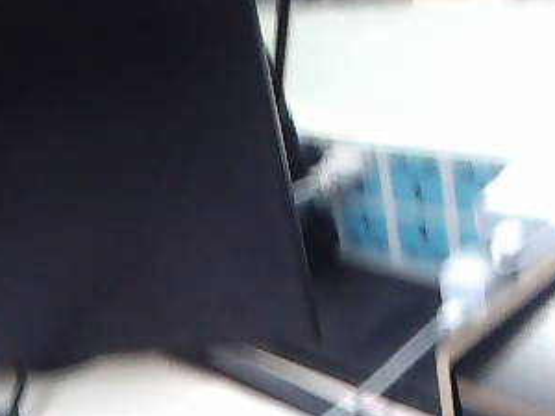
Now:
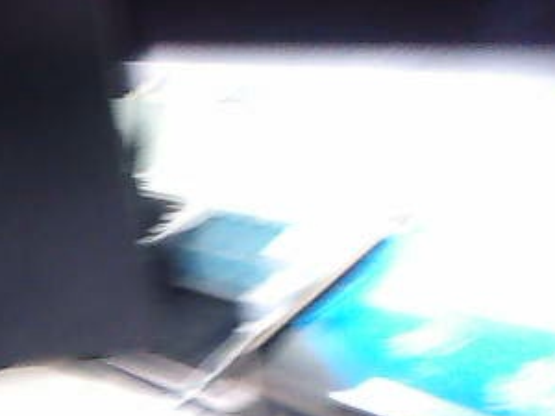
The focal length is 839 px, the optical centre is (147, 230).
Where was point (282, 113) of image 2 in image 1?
[494, 6]
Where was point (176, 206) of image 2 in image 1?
[338, 145]
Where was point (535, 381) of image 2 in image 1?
out of view
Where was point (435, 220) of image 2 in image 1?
out of view
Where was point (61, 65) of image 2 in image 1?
out of view
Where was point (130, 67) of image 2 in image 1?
out of view
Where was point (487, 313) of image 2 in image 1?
out of view
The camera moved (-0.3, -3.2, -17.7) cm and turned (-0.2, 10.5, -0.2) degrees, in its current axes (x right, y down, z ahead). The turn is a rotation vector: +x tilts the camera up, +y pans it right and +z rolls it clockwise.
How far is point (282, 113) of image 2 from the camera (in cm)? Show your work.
Match in image 1: (494, 6)
Lens distortion: small
Corrected for the turn = (494, 6) rotated by (0.2, -10.5, 0.2) degrees = (326, 16)
Shift in y = 16 - 113 = -97 px
Pixels from centre = 16 - 230 = -214 px
Depth = (focal length * move down - pixels from centre * move ahead) / shift = (839 * (-3.2) - (-214) * (-17.7)) / (-97) = (-2684.8 - 3787.8) / (-97) = -6472.6 / (-97) = 66.7 cm
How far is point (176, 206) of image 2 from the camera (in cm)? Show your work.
Match in image 1: (338, 145)
Lens distortion: small
Corrected for the turn = (338, 145) rotated by (0.2, -10.5, 0.2) degrees = (181, 145)
Shift in y = 145 - 206 = -61 px
Pixels from centre = 145 - 230 = -85 px
Depth = (focal length * move down - pixels from centre * move ahead) / shift = (839 * (-3.2) - (-85) * (-17.7)) / (-61) = (-2684.8 - 1504.5) / (-61) = -4189.3 / (-61) = 68.7 cm
